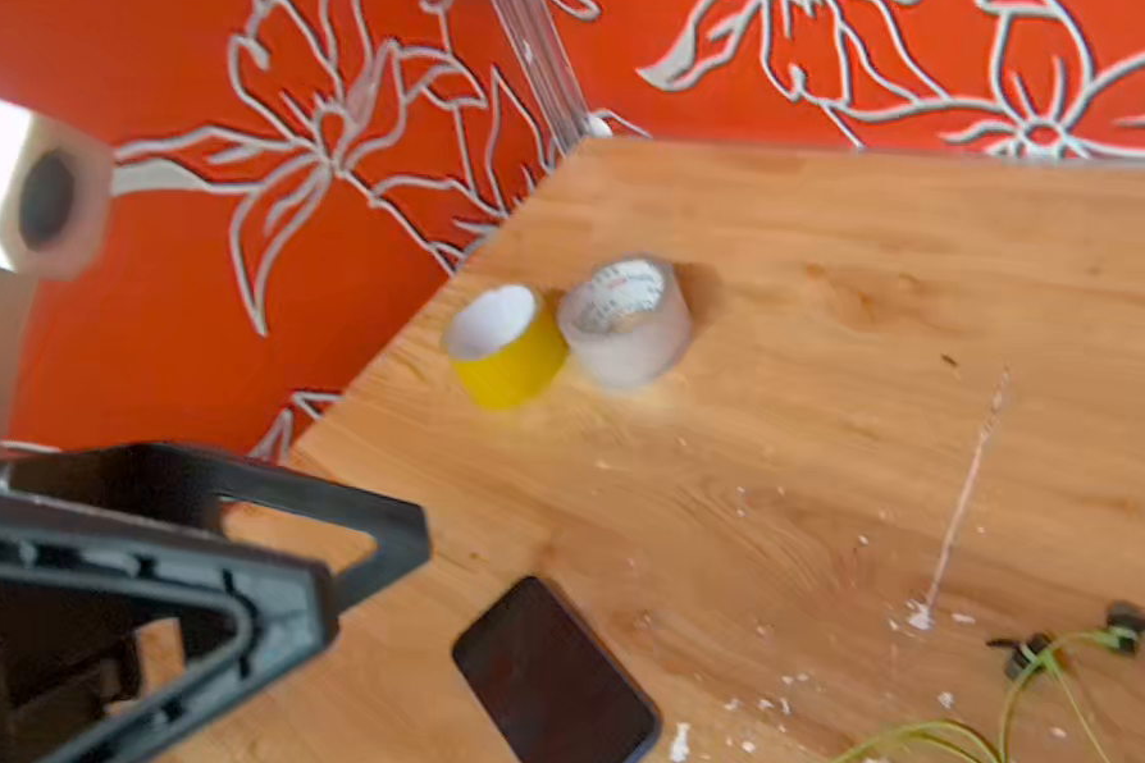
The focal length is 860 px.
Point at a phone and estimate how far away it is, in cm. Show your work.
Location: (575, 718)
Edge pixels: (504, 738), (605, 652)
Size in the image = √((605 - 504)² + (738 - 652)²) = 133 px
Actual size ≈ 7.2 cm
Depth = focal length · actual size / size in the image = 860 · 7.2 / 133 = 46.6 cm
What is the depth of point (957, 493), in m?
0.484
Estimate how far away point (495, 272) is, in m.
0.824
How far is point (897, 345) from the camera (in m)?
0.575
